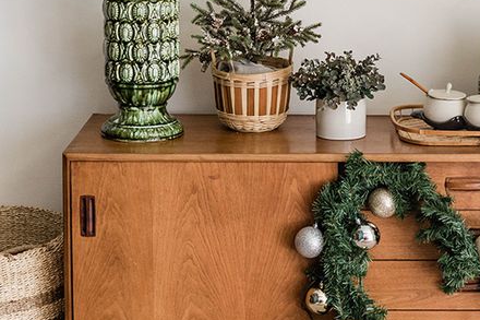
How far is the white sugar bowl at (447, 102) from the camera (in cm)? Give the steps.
Edges: (423, 104), (464, 104)
Real size ~ 9.6 cm
Size in pixels = 464 - 423 = 41 px
Focal length ~ 1060 px
Distance = focal length * real size / size in pixels = 1060 * 9.6 / 41 = 248.2 cm
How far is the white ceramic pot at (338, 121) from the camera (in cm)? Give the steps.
Edges: (315, 121), (366, 121)
Real size ~ 11.9 cm
Size in pixels = 366 - 315 = 51 px
Distance = focal length * real size / size in pixels = 1060 * 11.9 / 51 = 247.3 cm
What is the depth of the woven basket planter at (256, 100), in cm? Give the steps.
Edges: (214, 95), (290, 95)
Real size ~ 18.1 cm
Size in pixels = 290 - 214 = 76 px
Distance = focal length * real size / size in pixels = 1060 * 18.1 / 76 = 252.4 cm
